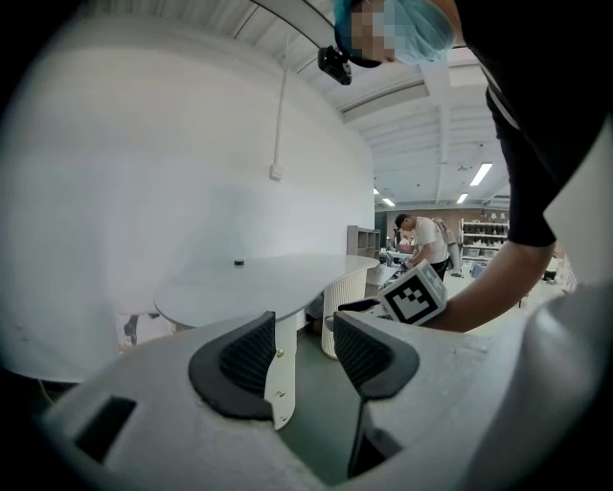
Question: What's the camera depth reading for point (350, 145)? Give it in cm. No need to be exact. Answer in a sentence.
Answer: The z-distance from the camera to point (350, 145) is 168cm.

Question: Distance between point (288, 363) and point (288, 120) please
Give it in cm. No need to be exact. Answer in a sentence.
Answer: The distance from point (288, 363) to point (288, 120) is 153cm.

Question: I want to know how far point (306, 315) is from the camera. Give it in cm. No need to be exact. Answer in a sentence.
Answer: The distance between the camera and point (306, 315) comes out to 121cm.

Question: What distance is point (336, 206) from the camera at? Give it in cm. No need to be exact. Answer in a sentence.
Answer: The z-distance from the camera to point (336, 206) is 147cm.

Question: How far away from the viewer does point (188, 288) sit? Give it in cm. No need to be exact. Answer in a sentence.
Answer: Measured from the camera, point (188, 288) is 35cm away.

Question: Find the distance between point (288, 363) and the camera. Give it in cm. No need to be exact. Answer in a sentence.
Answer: Point (288, 363) lies at roughly 42cm from the camera.

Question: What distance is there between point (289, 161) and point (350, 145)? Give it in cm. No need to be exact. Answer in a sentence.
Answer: From point (289, 161) to point (350, 145) it is 121cm.

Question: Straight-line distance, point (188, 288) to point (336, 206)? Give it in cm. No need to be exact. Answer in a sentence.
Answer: distance from point (188, 288) to point (336, 206) is roughly 140cm

